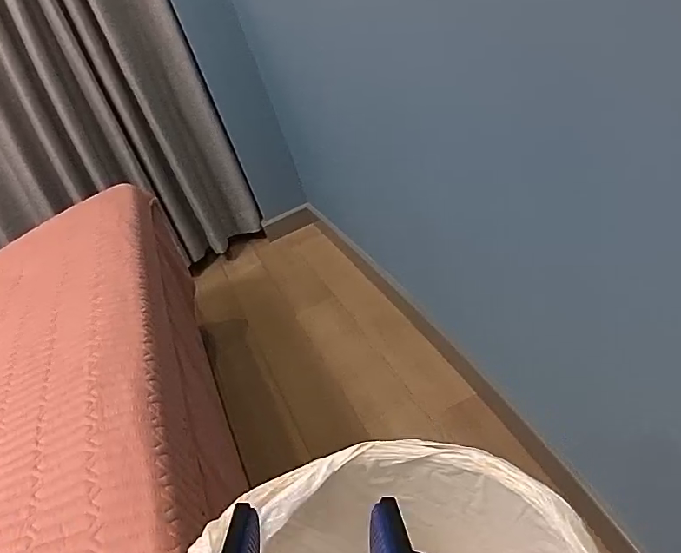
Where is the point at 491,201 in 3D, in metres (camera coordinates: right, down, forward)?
(0.203, -0.107, 0.714)

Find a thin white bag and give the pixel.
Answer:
(527, 519)

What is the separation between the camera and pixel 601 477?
681 millimetres

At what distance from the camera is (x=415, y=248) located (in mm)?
1071

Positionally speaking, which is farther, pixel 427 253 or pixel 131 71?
pixel 131 71

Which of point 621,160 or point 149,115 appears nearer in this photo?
point 621,160

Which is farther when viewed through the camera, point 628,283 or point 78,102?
point 78,102

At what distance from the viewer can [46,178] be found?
4.816 feet

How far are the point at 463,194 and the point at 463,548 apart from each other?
0.55 meters

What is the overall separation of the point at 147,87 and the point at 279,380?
0.98m

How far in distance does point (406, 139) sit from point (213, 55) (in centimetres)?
94.5

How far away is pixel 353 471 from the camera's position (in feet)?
1.05

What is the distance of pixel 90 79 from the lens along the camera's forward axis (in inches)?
55.83

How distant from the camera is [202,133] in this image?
1.64 m

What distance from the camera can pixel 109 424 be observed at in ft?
1.47

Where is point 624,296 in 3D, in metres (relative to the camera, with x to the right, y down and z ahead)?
(0.298, 0.008, 0.515)

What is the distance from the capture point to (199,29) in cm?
149.5

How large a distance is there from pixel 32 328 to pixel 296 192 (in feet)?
3.99
